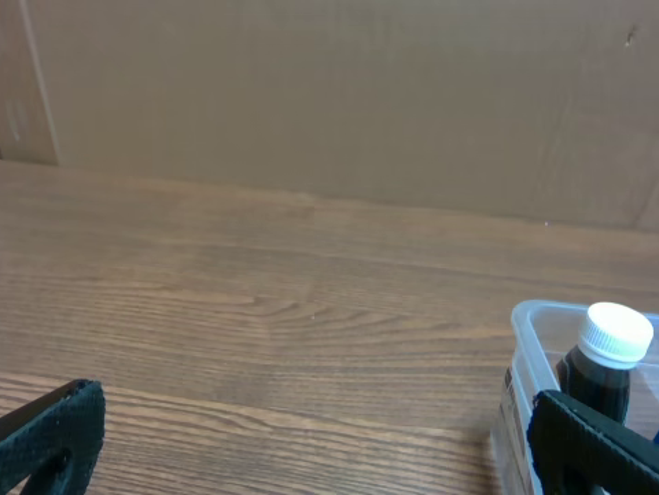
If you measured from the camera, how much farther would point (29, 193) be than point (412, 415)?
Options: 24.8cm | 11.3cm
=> 24.8cm
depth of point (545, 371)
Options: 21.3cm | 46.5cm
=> 21.3cm
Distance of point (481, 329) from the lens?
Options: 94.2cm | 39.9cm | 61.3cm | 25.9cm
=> 39.9cm
